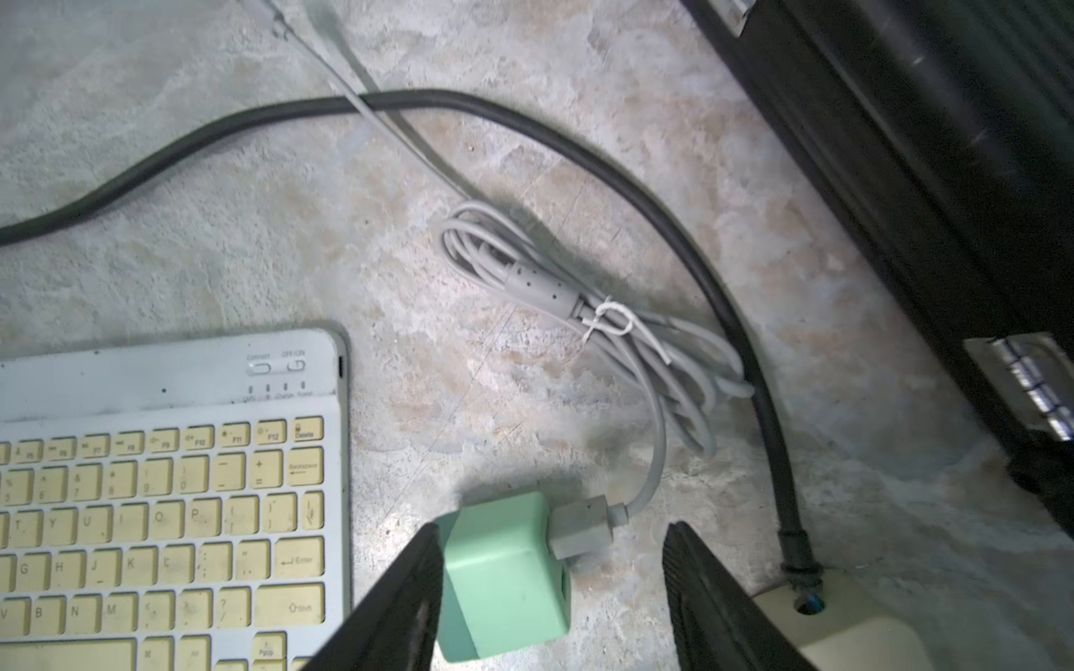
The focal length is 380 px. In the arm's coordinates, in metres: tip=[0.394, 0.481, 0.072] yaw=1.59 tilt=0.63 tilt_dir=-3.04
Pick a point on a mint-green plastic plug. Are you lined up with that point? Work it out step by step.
Mint-green plastic plug: pixel (506, 575)
Going straight down, the gripper lands at: (555, 501)
Error right in the image ~ -0.016 m
Error up in the image ~ -0.020 m
Image right, in the arm's axes = (cos(yaw), sin(yaw)) = (cos(1.59), sin(1.59)) = (-0.019, 1.000)
Image up, in the arm's axes = (-sin(yaw), cos(yaw)) = (-1.000, -0.019)
Move = error right * image right + error up * image up = -0.016 * (-0.019, 1.000) + (-0.020) * (-1.000, -0.019) = (0.020, -0.016) m
New position = tip + move = (0.394, 0.481) + (0.020, -0.016) = (0.414, 0.465) m
Length of the move = sqrt(0.020**2 + (-0.016)**2) = 0.026 m
Lined up (within 0.02 m)? 0.026 >= 0.02, so no
